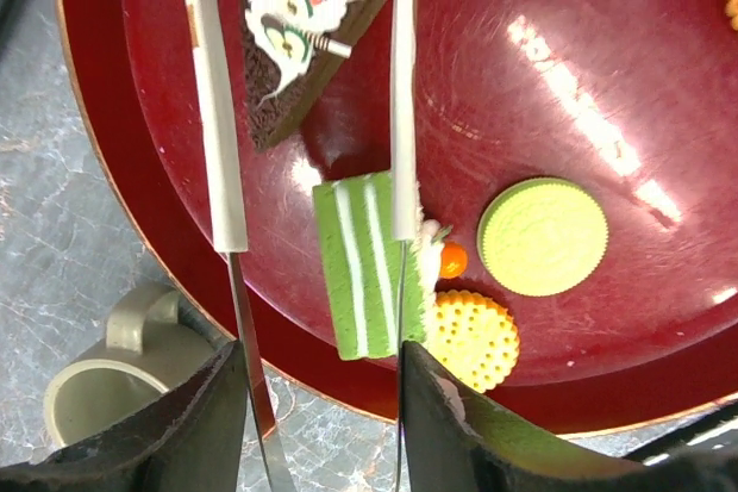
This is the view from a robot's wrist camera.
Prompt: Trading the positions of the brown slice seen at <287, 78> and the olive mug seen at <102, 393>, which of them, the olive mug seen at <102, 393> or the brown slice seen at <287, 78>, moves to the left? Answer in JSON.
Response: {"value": "the brown slice"}

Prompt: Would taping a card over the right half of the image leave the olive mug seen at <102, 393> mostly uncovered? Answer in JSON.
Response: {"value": "yes"}

